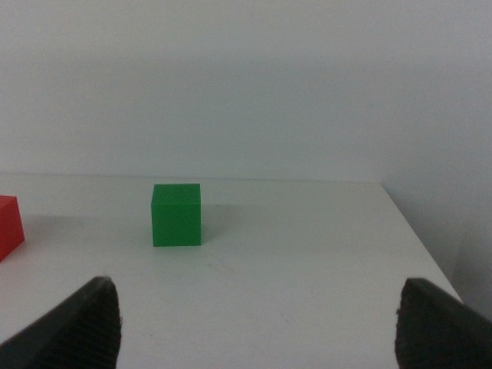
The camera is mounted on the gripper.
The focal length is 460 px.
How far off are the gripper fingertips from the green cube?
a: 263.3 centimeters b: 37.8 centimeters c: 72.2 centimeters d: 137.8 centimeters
b
